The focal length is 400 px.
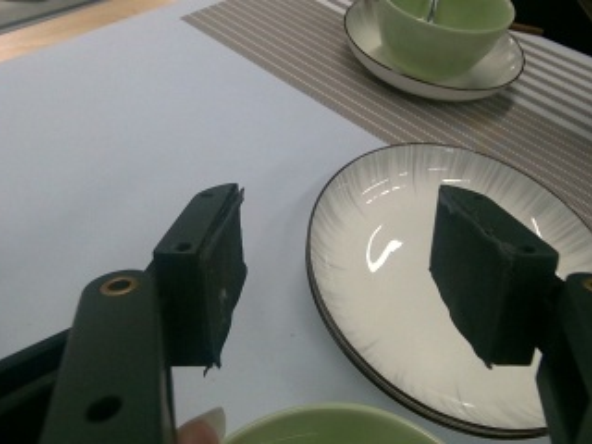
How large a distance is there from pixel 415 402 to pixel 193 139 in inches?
9.51

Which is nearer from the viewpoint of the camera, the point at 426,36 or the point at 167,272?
the point at 167,272

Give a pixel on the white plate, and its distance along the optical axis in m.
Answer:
(383, 230), 0.260 m

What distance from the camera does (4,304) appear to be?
226 mm

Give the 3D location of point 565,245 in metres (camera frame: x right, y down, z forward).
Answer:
(0.172, 0.015, 0.248)

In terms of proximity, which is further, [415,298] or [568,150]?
[568,150]

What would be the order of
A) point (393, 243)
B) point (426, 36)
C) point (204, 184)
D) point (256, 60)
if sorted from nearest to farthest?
point (393, 243) < point (204, 184) < point (426, 36) < point (256, 60)

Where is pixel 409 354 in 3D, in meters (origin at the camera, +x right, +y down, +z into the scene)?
(0.061, 0.071, 0.211)

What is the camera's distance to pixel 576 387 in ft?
0.204

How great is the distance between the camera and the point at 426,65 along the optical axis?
0.352 meters

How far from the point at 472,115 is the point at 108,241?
0.321m

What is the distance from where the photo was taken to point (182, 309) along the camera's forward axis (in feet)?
0.261

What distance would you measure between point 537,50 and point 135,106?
0.437 meters

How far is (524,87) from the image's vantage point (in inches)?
15.73

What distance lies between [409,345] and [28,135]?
30.5cm

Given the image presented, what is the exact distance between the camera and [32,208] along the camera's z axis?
0.265 meters

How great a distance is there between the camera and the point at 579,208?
0.306 meters

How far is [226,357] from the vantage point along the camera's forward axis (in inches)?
8.54
